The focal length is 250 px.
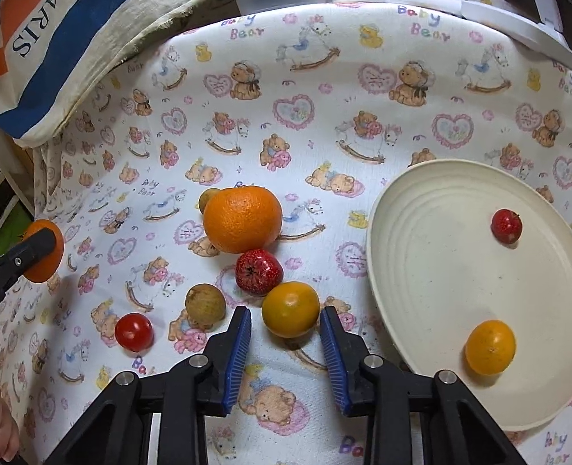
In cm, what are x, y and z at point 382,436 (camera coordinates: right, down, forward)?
(2.4, 4.9, 4.2)

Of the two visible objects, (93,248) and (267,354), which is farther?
(93,248)

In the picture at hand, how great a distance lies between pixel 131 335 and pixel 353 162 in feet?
0.680

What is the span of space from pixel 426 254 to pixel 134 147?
33.3cm

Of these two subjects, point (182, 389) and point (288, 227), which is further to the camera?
point (288, 227)

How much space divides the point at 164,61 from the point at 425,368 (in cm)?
29.6

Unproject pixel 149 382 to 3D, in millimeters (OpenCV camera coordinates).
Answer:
(-46, 50, 64)

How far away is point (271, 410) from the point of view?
10.0 centimetres

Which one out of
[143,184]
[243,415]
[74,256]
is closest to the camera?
[243,415]

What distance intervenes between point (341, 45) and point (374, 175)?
108 mm

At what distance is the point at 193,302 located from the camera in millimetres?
126

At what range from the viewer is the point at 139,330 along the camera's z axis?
123mm

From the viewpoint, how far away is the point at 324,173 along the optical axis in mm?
208

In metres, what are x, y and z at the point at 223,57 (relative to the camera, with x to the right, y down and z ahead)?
(-0.050, -0.144, 0.164)

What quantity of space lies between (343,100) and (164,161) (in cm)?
20.6

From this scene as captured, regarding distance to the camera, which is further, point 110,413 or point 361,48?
point 361,48

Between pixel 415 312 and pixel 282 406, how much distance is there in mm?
83

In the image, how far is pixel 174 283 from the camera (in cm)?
16.1

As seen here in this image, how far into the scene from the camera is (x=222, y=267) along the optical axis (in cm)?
16.4

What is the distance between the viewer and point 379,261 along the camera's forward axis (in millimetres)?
127

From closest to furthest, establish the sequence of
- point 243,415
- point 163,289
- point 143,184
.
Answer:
point 243,415 < point 163,289 < point 143,184

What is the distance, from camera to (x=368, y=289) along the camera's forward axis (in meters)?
0.137

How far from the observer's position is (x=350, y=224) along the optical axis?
17.1 cm
